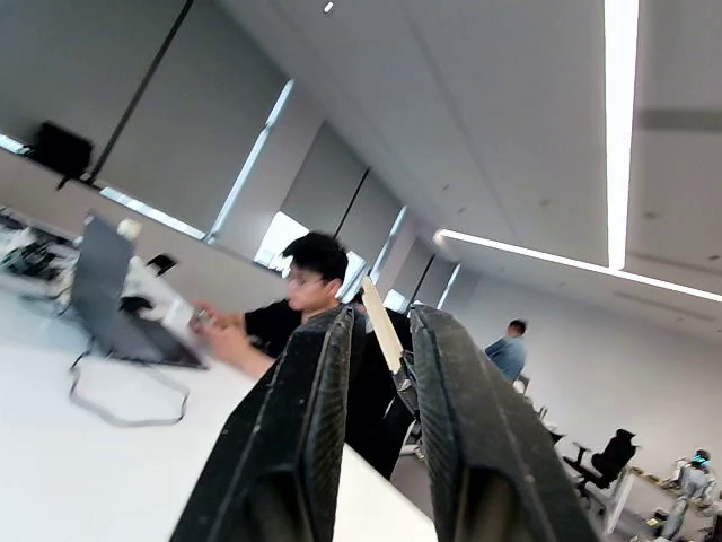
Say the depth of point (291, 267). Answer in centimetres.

106.1

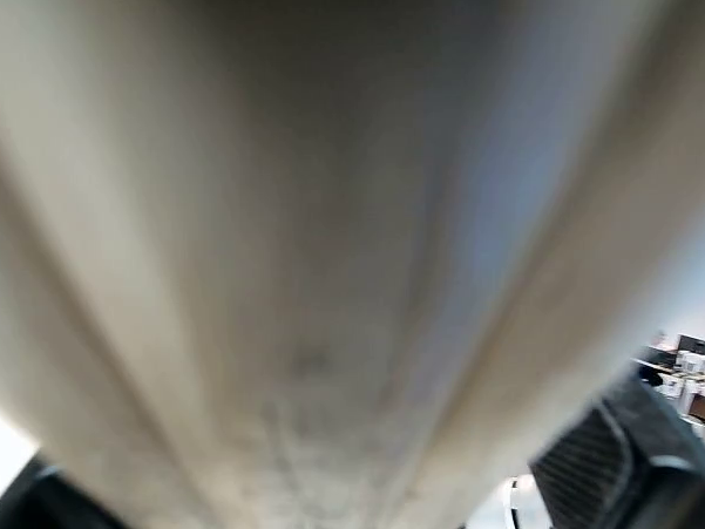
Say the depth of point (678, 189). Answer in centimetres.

5.4

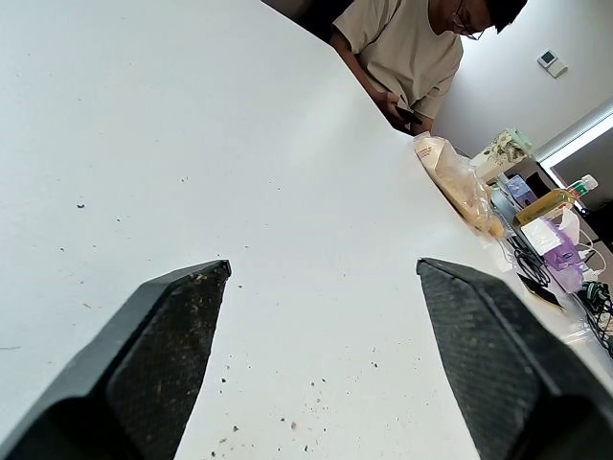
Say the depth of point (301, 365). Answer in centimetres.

13.4

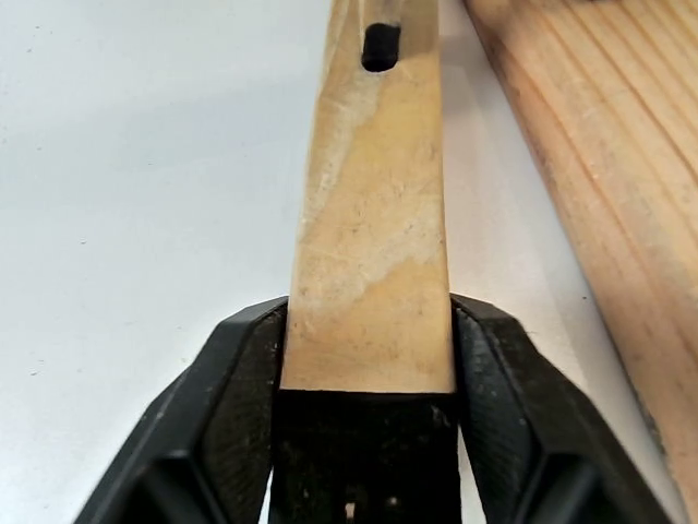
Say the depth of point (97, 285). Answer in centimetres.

11.5

